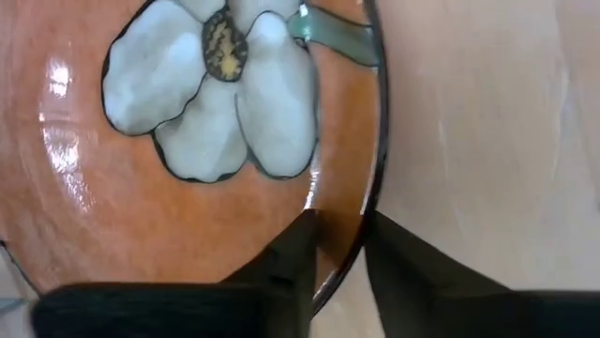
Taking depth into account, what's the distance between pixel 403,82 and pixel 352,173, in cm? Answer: Approx. 4.4 cm
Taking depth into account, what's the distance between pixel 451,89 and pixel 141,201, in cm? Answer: Approx. 14.2 cm
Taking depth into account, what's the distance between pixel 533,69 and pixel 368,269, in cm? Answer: Approx. 8.8 cm
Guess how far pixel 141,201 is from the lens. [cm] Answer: Approx. 14.2 cm
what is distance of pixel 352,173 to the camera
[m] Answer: Approx. 0.101 m
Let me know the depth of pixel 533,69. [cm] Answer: Approx. 10.2 cm
